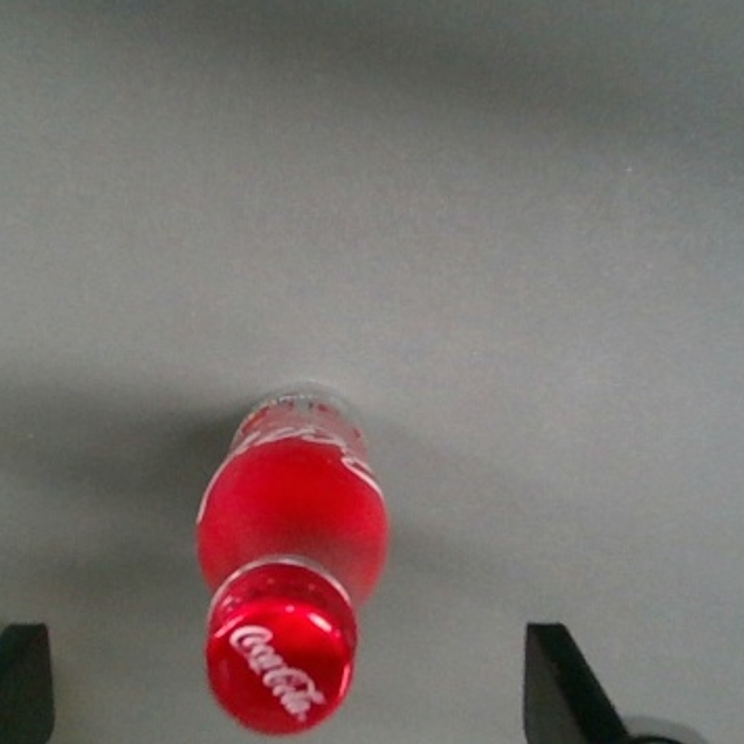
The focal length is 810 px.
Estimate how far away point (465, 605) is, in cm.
32.6
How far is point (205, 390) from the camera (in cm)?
31.3
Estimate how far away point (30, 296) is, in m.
0.309
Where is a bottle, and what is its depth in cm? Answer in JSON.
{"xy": [292, 519], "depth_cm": 17.3}
